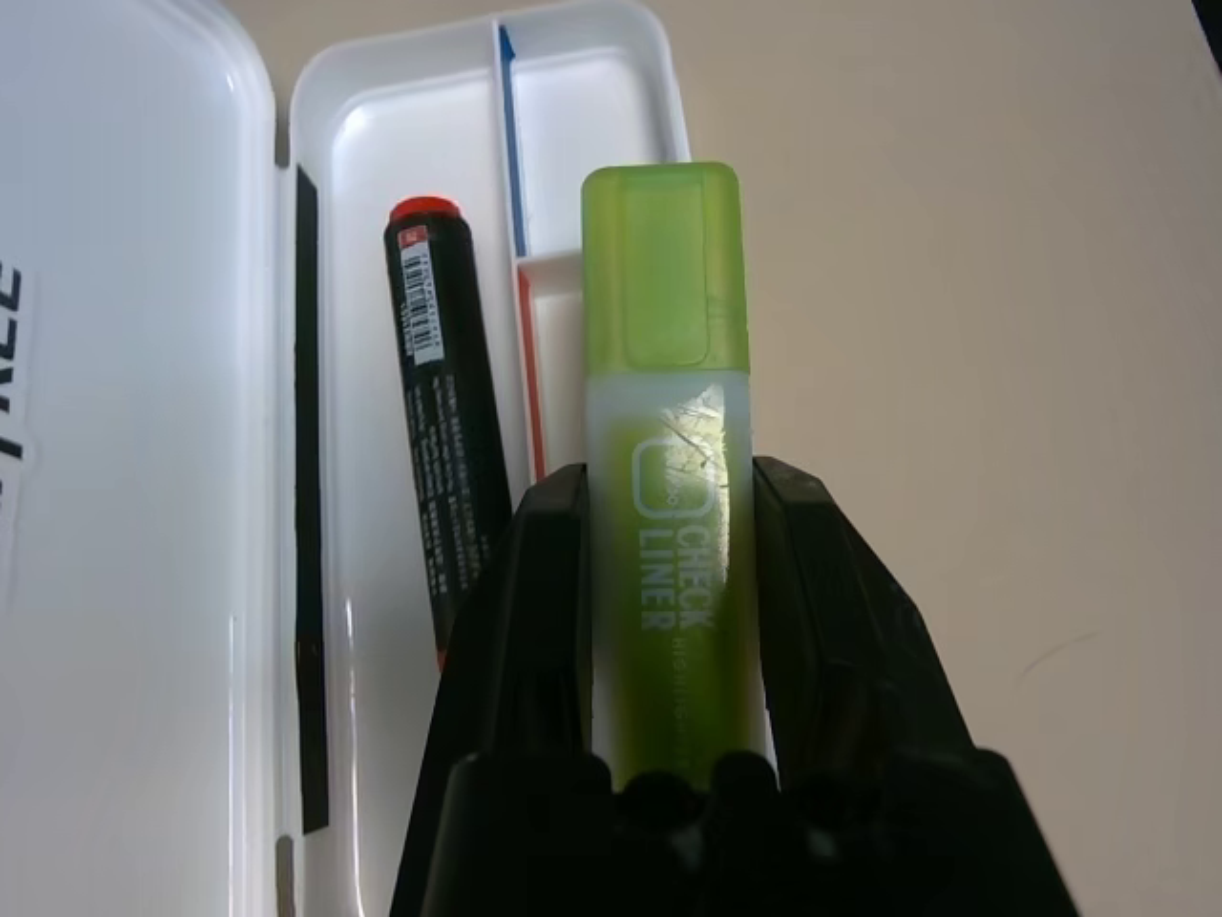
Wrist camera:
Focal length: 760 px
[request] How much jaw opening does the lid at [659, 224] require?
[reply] 2.3 centimeters.
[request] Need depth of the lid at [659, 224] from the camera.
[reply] 10.8 centimeters.
